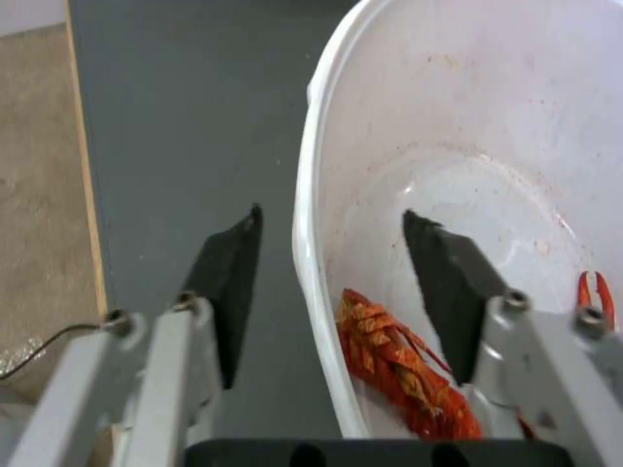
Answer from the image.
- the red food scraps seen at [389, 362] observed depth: 0.146 m
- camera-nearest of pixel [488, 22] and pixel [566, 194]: pixel [488, 22]
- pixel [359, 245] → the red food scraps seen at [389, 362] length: 0.061 m
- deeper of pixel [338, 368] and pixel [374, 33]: pixel [374, 33]
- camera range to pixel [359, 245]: 0.191 m
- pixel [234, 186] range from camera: 0.191 m
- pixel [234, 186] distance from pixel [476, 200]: 0.161 m
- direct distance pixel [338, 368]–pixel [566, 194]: 0.211 m
